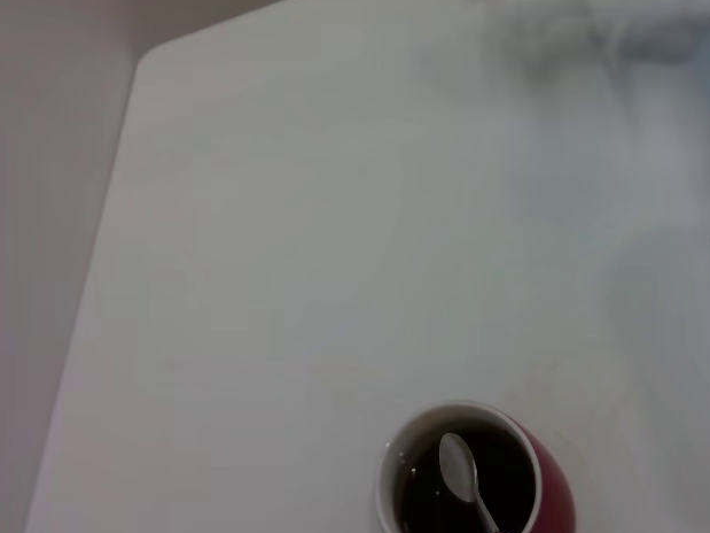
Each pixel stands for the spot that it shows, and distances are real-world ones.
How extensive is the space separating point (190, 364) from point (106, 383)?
0.078 meters

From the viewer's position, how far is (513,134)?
52.7 centimetres

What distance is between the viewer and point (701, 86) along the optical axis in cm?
48.7

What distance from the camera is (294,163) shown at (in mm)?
601

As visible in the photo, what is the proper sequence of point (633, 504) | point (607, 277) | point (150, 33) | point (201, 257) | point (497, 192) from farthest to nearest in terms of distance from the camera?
point (150, 33) > point (201, 257) > point (497, 192) > point (607, 277) > point (633, 504)

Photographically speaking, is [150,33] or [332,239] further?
[150,33]

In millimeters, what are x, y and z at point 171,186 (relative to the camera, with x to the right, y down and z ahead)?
(-169, -74, 645)

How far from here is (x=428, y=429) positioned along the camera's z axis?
369 millimetres

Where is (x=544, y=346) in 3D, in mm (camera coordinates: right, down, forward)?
(117, 50, 436)

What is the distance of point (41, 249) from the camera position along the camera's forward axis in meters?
0.575

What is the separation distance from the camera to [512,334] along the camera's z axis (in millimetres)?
448

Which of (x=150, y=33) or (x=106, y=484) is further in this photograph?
(x=150, y=33)

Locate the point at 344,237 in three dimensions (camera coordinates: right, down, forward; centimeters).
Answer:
(-0.8, -2.3, 53.9)

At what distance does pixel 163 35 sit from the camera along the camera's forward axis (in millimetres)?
766

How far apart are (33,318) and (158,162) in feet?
0.638

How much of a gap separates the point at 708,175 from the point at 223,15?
20.33 inches

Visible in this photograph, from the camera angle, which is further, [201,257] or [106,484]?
[201,257]

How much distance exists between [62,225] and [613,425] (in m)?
0.465

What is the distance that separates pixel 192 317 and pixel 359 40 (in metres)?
0.298

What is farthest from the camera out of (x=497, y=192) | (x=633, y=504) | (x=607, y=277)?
(x=497, y=192)

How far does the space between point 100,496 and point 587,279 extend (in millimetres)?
370

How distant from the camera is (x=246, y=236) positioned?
0.579 metres

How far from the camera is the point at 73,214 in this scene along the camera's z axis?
2.040 ft
